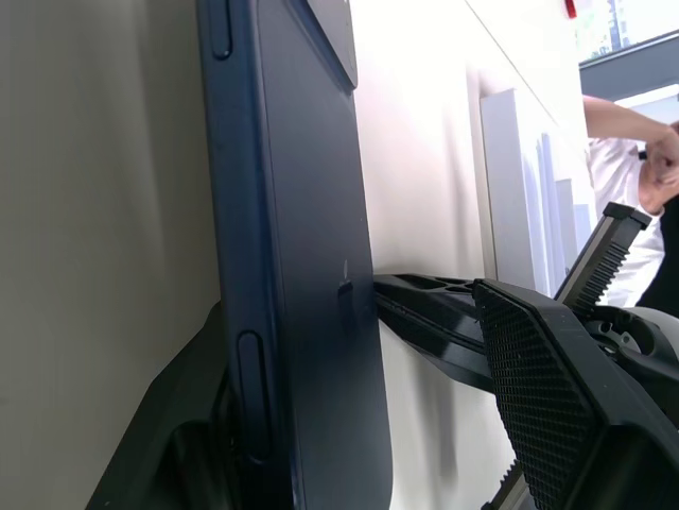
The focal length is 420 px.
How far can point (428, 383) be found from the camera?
0.17m

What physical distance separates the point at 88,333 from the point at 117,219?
0.070 ft

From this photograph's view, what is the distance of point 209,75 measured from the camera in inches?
2.39

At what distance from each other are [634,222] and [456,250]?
0.07 meters

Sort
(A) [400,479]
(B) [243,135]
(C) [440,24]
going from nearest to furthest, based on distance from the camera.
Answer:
(B) [243,135] < (A) [400,479] < (C) [440,24]

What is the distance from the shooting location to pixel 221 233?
61 mm

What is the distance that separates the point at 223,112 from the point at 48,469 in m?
0.06

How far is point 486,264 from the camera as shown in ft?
0.77

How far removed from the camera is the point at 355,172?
12.1cm

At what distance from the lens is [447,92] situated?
0.20 metres

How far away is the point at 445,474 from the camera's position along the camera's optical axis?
0.18 m

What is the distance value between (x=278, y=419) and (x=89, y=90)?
68 mm

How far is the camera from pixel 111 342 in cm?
7.5

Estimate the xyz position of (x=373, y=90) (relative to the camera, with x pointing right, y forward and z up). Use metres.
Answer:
(0.011, 0.152, 0.062)

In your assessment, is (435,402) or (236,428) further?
(435,402)

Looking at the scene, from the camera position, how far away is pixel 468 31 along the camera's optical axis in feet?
0.77

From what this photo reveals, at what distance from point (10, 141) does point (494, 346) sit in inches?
3.90

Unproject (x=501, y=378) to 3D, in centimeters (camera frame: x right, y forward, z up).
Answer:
(3.3, 8.7, -2.5)

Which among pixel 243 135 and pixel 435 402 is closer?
pixel 243 135

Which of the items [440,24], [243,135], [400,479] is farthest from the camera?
[440,24]

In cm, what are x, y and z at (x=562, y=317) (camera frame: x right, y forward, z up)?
(3.9, 7.4, -1.0)

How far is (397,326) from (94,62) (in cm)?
10.7
